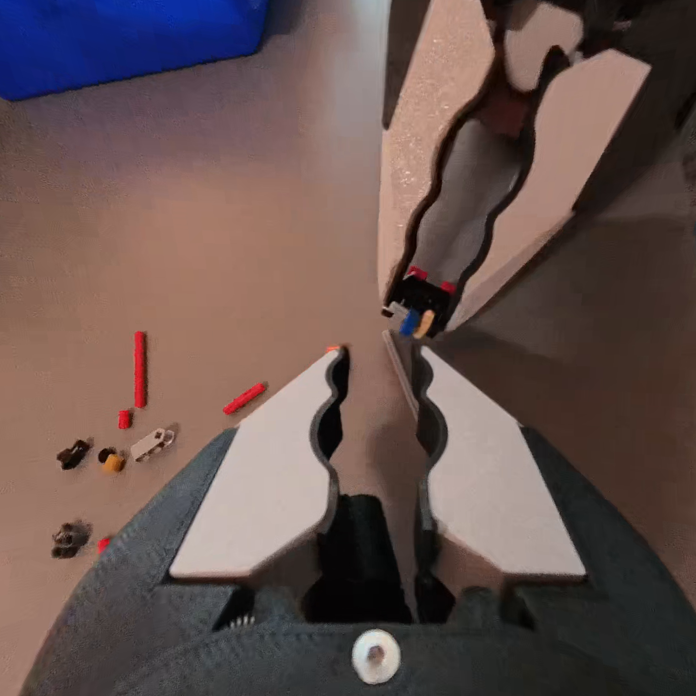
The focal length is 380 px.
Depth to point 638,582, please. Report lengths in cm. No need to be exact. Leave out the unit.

5

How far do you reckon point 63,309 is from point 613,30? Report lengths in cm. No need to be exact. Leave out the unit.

32

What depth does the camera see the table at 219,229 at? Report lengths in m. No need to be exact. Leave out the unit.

0.26

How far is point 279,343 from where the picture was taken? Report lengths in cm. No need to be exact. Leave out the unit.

21

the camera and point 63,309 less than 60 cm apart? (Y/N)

Y

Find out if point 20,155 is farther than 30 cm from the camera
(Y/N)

Y

